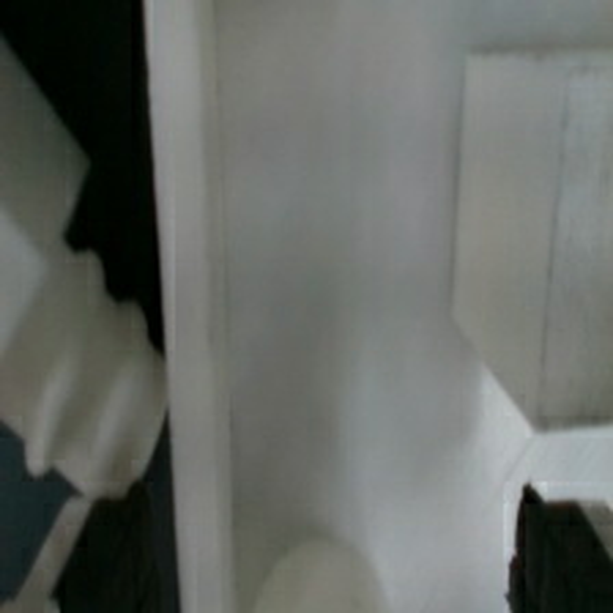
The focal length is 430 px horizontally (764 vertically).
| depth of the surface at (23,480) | 4 inches. |
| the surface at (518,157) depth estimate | 3 inches. |
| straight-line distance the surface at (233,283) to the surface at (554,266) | 2 inches. |
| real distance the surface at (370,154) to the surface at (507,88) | 1 inch. |
